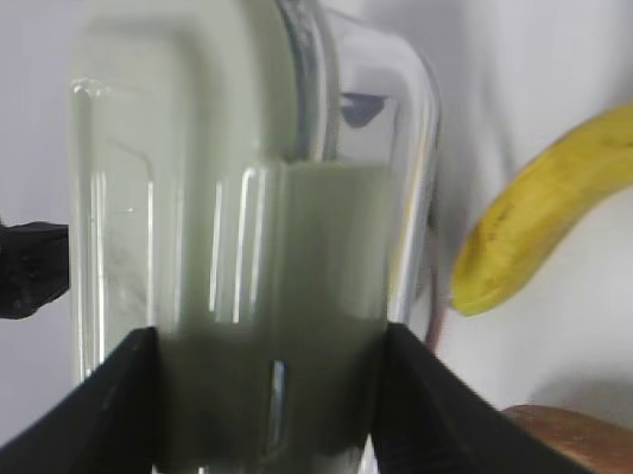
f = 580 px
The banana at (599,158), relative to the gripper: left side or right side?
Right.
Advance the TCP 9 centimeters along its approach direction: would it remain short of the banana at (599,158)? Write 1 for yes and 0 for no.
1
